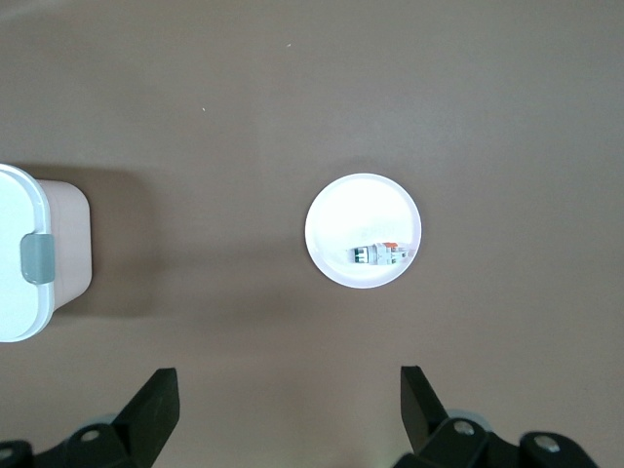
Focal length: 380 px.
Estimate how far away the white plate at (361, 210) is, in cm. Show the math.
Real span ≈ 18.4 cm
Edge pixels: (305, 231), (420, 231)
Span in pixels = 420 - 305 = 115 px
Depth = focal length × real span / span in pixels = 380 × 18.4 / 115 = 60.8 cm
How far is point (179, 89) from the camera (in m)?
0.599
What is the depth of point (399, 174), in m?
0.604
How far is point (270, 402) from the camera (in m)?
0.663
